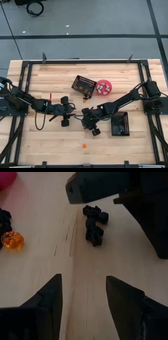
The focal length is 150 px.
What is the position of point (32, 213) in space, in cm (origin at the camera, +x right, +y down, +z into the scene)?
(-6.9, -5.8, 20.3)

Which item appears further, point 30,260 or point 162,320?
point 30,260

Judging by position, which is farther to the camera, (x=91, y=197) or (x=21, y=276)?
(x=21, y=276)

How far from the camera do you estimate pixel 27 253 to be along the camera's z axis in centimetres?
16.8

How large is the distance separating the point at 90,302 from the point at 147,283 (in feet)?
0.188

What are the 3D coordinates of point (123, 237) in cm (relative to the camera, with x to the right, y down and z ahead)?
(4.6, -2.1, 17.5)

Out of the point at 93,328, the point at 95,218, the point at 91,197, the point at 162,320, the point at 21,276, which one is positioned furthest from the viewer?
the point at 95,218

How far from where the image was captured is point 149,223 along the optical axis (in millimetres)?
140

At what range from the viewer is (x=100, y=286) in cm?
14.5

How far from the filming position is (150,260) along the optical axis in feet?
0.520

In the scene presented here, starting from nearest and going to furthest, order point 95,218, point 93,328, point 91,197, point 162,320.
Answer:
point 162,320, point 91,197, point 93,328, point 95,218

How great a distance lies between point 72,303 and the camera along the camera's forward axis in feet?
0.450

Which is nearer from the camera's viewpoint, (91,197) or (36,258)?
(91,197)

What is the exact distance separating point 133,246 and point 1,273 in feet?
0.476

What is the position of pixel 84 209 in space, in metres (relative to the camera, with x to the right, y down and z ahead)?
(0.001, -0.059, 0.192)

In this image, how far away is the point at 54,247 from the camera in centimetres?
17.1

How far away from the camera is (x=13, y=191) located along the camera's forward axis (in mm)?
231

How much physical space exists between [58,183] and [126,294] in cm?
21.8

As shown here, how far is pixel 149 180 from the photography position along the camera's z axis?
0.112 meters

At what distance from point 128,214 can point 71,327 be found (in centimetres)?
15.0

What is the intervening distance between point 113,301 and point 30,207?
17.8 cm

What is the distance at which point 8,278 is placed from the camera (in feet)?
0.499

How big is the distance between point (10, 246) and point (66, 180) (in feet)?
0.473
